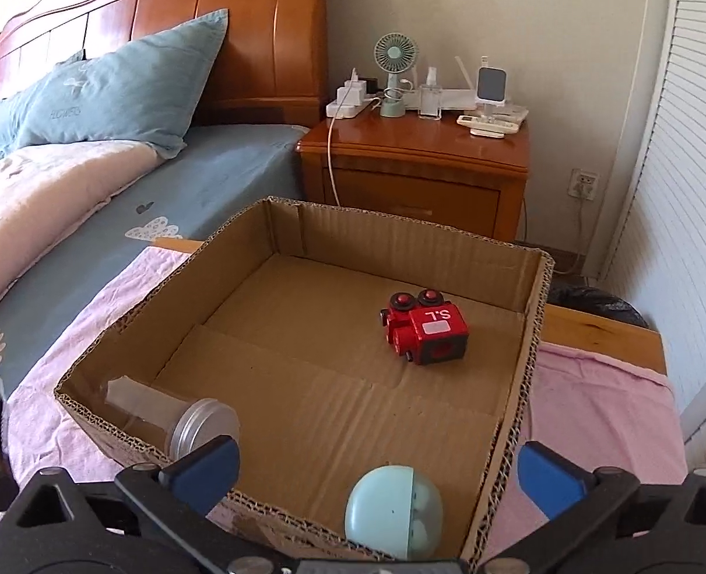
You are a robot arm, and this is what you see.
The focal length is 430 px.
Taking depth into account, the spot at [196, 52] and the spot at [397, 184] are 622 mm apart.
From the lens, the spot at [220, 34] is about 963 mm away.
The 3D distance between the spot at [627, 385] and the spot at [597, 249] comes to 1064 mm.
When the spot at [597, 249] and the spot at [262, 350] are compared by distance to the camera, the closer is the spot at [262, 350].
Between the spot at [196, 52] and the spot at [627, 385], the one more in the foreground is the spot at [627, 385].
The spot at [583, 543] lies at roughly 55 mm from the camera.
